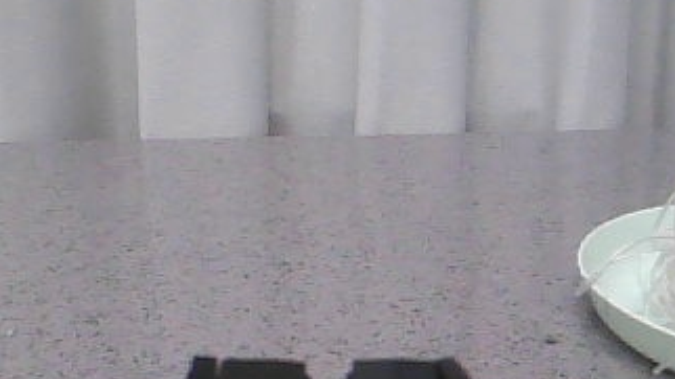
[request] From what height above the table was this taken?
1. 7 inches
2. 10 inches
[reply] 1. 7 inches
